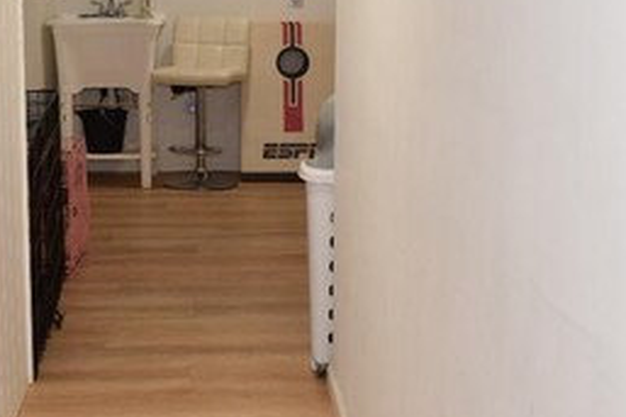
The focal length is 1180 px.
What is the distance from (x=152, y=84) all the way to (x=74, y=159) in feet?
5.98

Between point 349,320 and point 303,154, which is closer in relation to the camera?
point 349,320

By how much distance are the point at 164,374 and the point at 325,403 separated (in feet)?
2.05

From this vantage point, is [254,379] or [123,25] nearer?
[254,379]

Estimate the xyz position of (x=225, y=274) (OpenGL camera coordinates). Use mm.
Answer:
(-415, -307, -5570)

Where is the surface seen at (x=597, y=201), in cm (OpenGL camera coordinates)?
(30, 1, -127)

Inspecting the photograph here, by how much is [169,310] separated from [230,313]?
0.85 ft

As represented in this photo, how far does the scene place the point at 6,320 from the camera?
12.2 ft

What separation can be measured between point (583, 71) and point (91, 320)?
3.83m

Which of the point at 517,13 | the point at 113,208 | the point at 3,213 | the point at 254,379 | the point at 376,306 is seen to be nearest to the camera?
the point at 517,13

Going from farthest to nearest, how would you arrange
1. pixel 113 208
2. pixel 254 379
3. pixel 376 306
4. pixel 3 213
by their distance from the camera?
1. pixel 113 208
2. pixel 254 379
3. pixel 3 213
4. pixel 376 306

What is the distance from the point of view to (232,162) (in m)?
7.99

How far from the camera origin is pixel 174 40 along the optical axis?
773 centimetres

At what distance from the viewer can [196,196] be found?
722cm

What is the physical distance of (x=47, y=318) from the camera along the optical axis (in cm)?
455

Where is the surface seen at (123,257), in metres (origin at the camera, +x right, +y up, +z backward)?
(-0.94, -0.24, -5.81)

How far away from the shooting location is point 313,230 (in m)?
4.28

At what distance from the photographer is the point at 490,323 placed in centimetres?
173

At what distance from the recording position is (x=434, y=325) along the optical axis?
85.8 inches

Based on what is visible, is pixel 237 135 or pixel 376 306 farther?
pixel 237 135

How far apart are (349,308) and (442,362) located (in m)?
1.56

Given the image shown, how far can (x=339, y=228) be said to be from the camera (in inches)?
152

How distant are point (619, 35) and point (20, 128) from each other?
2922 mm
